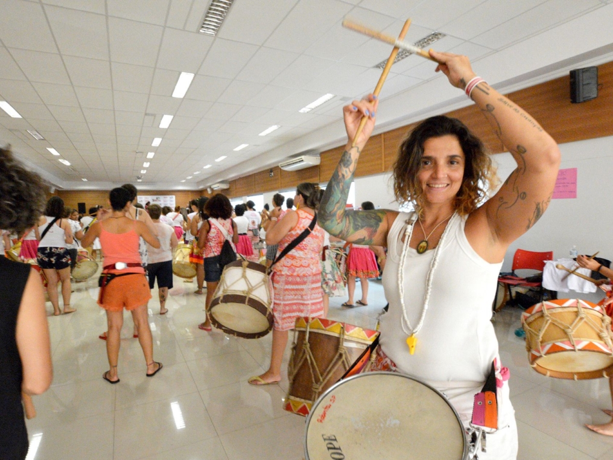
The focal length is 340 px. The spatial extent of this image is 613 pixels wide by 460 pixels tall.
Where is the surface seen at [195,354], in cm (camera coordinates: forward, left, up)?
(335, 109, -123)

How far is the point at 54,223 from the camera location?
14.6 feet

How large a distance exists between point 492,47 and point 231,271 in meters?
4.32

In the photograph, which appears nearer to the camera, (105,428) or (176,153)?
(105,428)

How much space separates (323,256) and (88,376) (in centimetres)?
233

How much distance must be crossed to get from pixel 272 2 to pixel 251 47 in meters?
0.89

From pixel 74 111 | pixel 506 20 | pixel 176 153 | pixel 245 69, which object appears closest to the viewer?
pixel 506 20

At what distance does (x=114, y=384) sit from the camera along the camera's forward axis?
9.23ft

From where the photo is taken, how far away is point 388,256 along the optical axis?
1168mm

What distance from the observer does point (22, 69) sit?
4.41m

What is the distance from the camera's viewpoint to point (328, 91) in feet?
18.4

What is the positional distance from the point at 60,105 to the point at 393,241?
686cm

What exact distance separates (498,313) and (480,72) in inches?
129

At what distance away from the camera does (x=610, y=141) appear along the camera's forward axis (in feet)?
12.8

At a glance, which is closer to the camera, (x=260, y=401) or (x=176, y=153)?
(x=260, y=401)

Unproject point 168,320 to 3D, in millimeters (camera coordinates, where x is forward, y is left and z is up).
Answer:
(4386, 1781, -1172)

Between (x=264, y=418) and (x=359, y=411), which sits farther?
(x=264, y=418)

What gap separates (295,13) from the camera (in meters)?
3.42

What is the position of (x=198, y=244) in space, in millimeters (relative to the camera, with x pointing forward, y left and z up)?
(3872, 1235, -168)

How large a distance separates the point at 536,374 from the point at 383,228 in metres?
2.77

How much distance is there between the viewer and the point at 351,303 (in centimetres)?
505

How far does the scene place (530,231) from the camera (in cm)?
468

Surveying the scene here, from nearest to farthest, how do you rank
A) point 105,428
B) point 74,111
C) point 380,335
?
point 380,335 < point 105,428 < point 74,111
